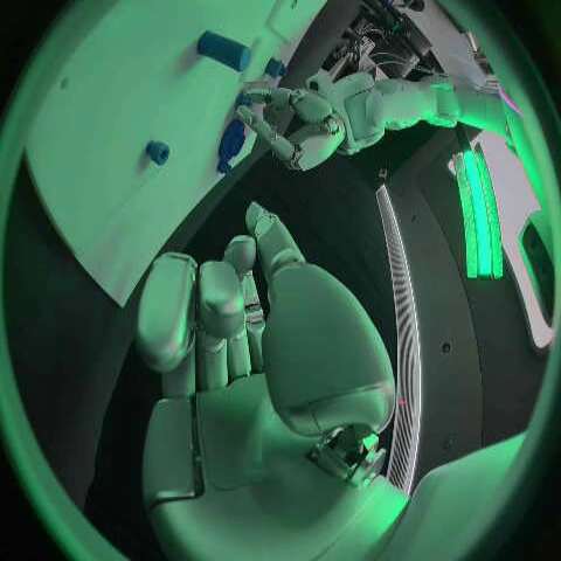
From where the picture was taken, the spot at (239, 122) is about 19.2 cm away.
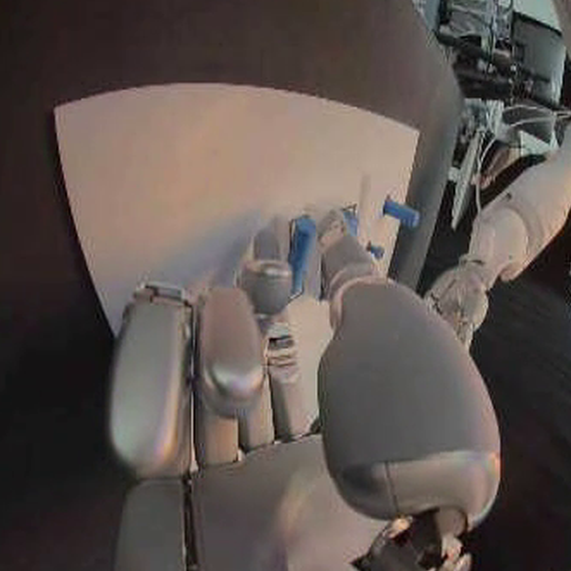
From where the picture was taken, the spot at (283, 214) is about 16.3 cm away.
